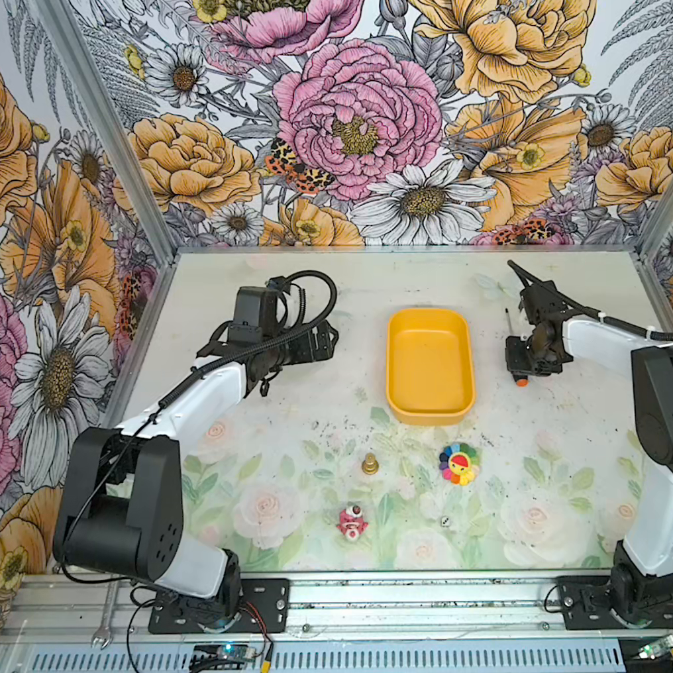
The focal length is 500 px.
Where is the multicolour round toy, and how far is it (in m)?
(459, 464), 0.885 m
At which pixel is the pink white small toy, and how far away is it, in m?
(351, 523), 0.788 m
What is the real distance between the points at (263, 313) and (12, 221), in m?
0.413
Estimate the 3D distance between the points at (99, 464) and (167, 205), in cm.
85.0
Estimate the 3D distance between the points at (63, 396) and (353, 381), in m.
0.512
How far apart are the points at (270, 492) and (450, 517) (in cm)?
30.9
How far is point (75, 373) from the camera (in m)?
0.916
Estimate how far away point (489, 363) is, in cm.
104.4
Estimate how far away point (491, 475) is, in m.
0.885
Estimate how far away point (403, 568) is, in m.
0.791
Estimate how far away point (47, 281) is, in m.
0.840
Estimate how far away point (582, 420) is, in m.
0.968
